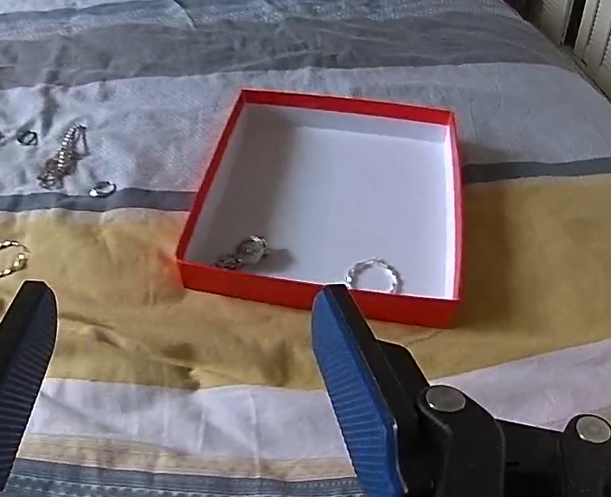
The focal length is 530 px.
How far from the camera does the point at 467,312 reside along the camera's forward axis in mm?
391

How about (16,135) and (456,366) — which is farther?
(16,135)

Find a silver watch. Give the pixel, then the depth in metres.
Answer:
(247,253), 0.415 metres

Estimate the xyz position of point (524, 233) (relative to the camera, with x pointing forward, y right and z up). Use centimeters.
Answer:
(43.9, 19.1, 0.6)

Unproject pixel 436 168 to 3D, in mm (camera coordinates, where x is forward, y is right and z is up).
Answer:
(486, 124, 70)

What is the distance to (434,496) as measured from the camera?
0.07 metres

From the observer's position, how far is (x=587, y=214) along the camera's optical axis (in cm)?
45.6

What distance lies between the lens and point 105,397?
0.33 metres

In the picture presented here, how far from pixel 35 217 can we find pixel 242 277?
20.3cm

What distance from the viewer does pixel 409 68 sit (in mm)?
602

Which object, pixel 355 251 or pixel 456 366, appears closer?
pixel 456 366

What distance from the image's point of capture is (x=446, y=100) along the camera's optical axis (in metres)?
0.56

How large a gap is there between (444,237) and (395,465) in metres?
0.38

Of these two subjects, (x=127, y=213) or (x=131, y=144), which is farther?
(x=131, y=144)

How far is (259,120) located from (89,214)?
18.8 centimetres

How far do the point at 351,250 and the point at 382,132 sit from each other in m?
0.14

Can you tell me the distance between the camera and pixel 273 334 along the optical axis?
36.9 centimetres

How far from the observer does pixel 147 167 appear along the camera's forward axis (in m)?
0.47
